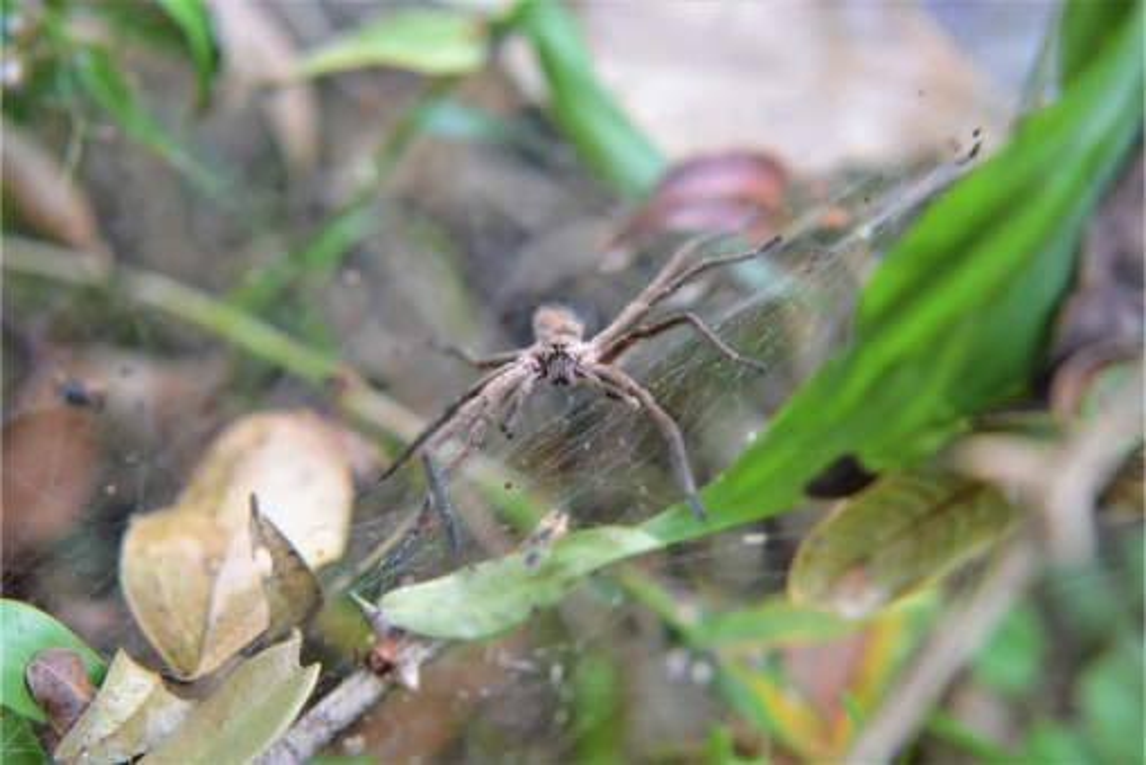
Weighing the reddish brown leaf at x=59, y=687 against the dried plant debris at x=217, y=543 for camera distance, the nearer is the reddish brown leaf.
